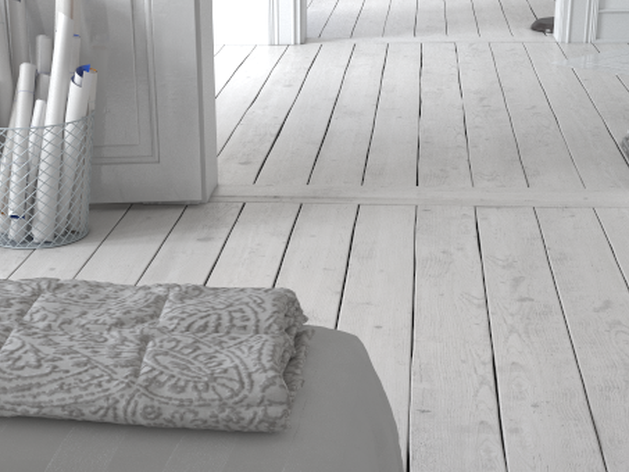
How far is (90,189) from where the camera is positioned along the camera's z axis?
3.72 m

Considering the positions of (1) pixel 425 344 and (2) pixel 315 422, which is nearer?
(2) pixel 315 422

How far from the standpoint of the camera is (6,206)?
3.34m

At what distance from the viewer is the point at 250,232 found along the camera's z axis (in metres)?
3.53

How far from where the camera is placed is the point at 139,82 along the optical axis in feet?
11.9

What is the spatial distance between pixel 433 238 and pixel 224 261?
1.98ft

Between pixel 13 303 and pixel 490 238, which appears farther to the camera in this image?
pixel 490 238

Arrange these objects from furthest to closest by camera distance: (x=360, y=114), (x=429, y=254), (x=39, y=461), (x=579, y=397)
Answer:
(x=360, y=114) → (x=429, y=254) → (x=579, y=397) → (x=39, y=461)

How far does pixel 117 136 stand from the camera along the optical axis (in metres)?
3.68

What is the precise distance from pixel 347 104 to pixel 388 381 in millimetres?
2776

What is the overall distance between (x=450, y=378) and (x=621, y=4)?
439 centimetres

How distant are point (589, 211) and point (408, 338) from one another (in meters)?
1.13

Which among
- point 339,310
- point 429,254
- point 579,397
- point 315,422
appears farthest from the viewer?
point 429,254

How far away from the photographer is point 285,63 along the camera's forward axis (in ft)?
20.2

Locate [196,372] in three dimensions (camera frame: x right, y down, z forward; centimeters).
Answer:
(-11, 13, 114)

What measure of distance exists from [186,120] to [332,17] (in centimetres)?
409

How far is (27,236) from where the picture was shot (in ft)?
11.4

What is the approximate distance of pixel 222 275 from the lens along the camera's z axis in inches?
125

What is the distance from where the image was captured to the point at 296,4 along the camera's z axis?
261 inches

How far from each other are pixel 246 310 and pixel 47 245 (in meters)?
2.24

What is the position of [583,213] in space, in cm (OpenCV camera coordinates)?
(78, -6, 368)

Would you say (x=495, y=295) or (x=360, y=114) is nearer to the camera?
(x=495, y=295)

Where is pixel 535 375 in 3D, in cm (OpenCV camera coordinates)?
(46, 29, 257)
